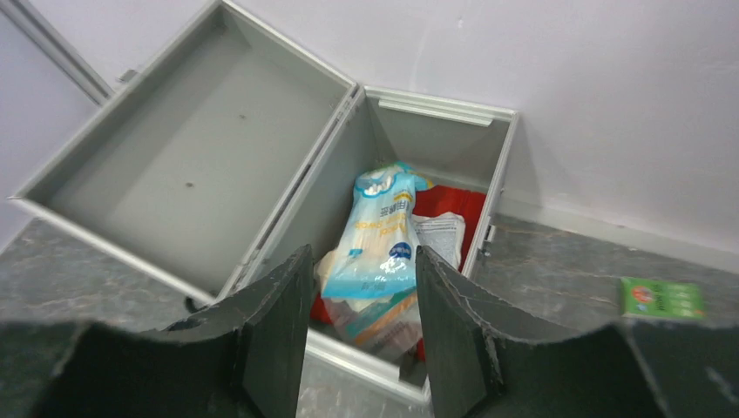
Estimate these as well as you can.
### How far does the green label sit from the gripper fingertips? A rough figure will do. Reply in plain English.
Straight-line range from the fingertips to the green label: 32 cm.

